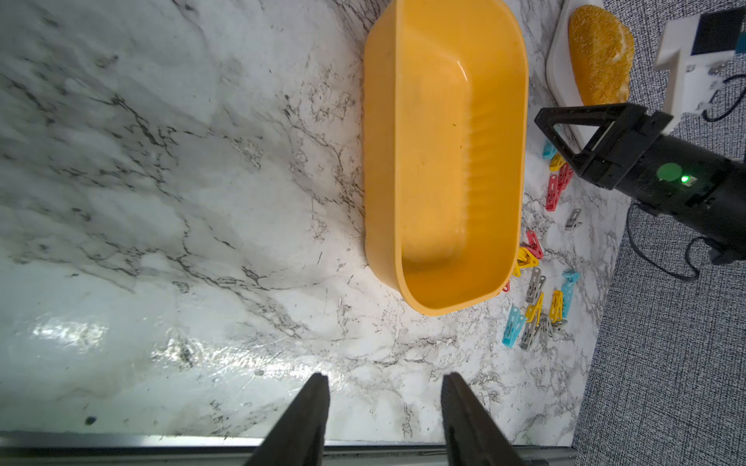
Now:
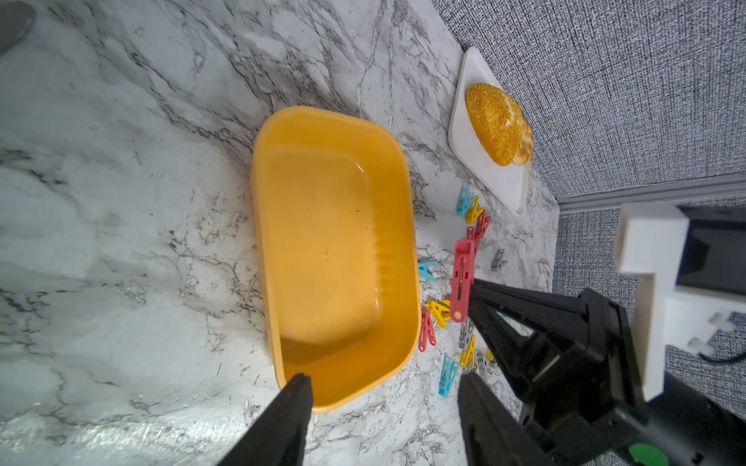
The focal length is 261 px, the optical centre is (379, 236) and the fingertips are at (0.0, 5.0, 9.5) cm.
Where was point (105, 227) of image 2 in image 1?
[228, 73]
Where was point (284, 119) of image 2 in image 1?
out of view
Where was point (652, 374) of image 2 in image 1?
out of view
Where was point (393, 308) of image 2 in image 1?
[482, 237]
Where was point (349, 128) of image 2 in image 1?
[474, 9]
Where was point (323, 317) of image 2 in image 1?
[413, 232]
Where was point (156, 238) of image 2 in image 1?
[273, 100]
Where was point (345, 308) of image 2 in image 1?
[433, 229]
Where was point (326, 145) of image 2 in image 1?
[437, 35]
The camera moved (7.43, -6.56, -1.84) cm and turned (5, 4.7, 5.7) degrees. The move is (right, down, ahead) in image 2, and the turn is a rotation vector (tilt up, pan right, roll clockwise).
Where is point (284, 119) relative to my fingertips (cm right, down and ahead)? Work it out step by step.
Same point in image 1: out of view, so can't triangulate
Depth ≈ 20.4 cm
Right of the camera ≈ -7.5 cm
Down from the camera ≈ -8.6 cm
From the fingertips = (right, down, depth) - fingertips = (-7.5, -8.6, 20.4) - (0.0, 5.0, 9.5) = (-7.5, -13.6, 10.9) cm
Between the fingers? no
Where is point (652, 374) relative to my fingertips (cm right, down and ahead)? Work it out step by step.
Same point in image 1: out of view, so can't triangulate
Depth ≈ 13.3 cm
Right of the camera ≈ 14.0 cm
Down from the camera ≈ 6.6 cm
From the fingertips = (right, down, depth) - fingertips = (14.0, 6.6, 13.3) - (0.0, 5.0, 9.5) = (14.0, 1.6, 3.8) cm
Between the fingers? no
